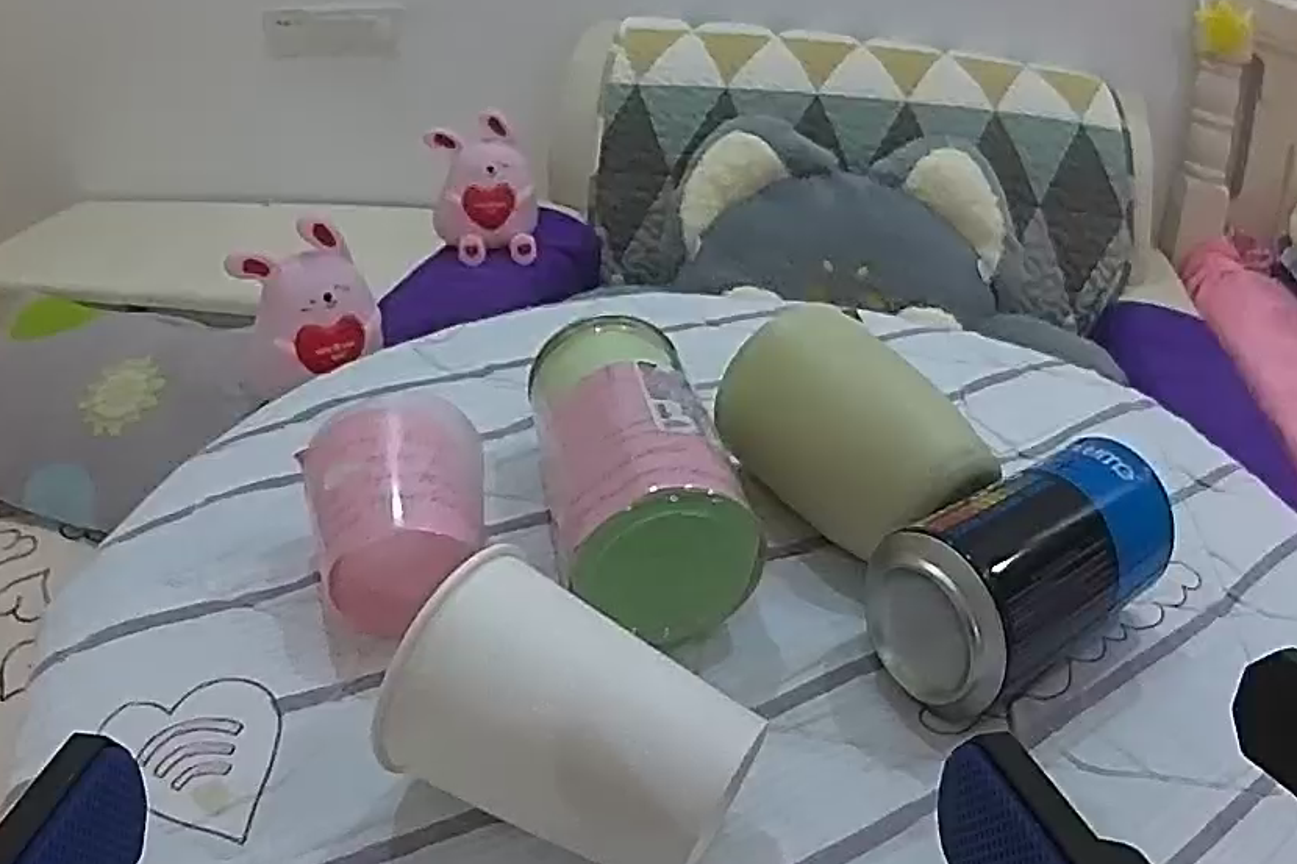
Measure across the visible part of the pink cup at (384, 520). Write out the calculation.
Physical size ≈ 5.8 cm
Endpoints: (313, 531), (483, 505)
Size in pixels = √((483 - 313)² + (531 - 505)²) = 172 px
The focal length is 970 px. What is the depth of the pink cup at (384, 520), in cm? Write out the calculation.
Distance = focal length · physical size / size in pixels = 970 · 5.8 / 172 = 32.7 cm
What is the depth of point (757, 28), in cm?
113.4
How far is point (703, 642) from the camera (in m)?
0.323
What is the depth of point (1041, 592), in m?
0.261
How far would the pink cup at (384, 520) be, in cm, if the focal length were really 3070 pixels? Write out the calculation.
Distance = focal length · physical size / size in pixels = 3070 · 5.8 / 172 = 103.5 cm
